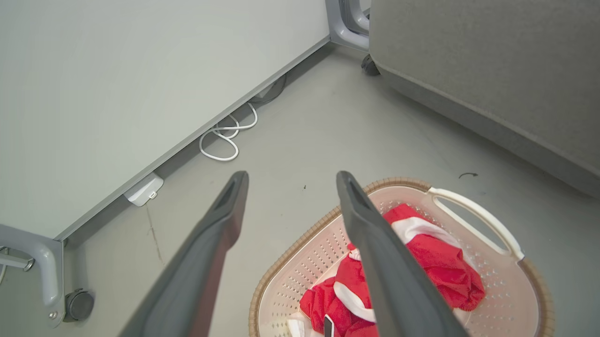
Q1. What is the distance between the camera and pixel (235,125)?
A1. That's 69.0 cm.

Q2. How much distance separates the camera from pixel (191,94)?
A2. I'd estimate 54.3 cm.

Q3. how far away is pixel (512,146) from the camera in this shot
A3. Estimated at 37.9 cm.

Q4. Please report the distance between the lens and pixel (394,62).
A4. 46.1 cm or so.

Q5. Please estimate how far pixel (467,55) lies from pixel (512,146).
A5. About 18.0 cm apart.

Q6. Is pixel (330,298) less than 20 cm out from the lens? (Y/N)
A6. N.

